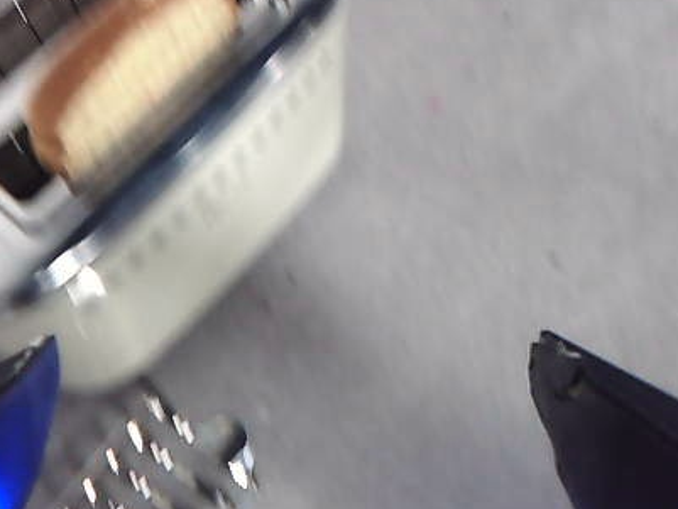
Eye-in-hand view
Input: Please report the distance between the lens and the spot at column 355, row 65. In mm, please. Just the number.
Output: 542
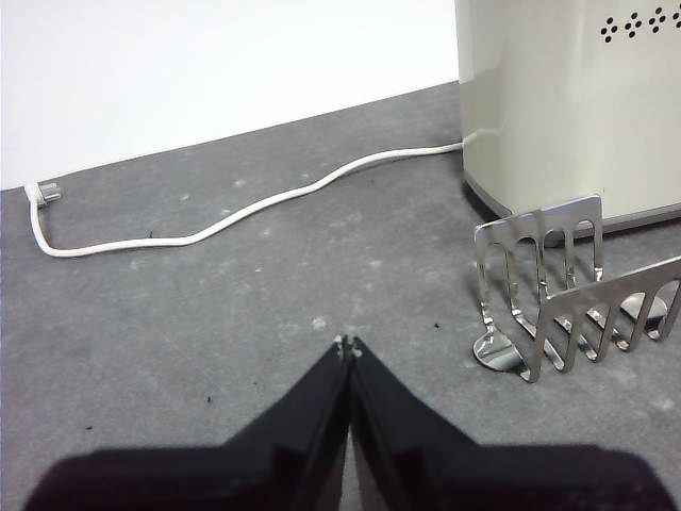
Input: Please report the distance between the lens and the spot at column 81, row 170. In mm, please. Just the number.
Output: 693
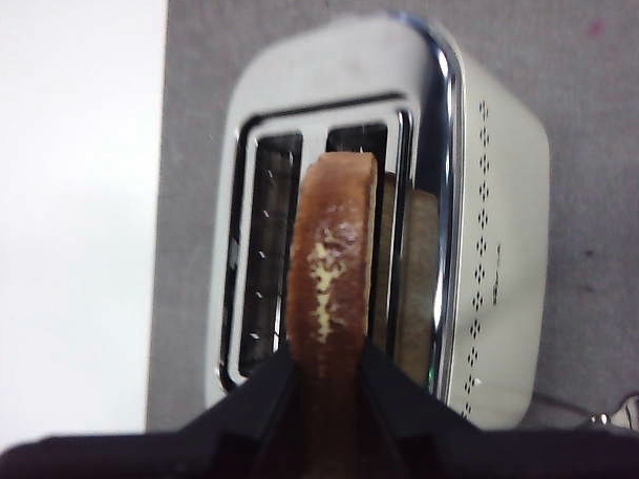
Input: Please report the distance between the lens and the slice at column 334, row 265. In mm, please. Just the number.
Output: 98
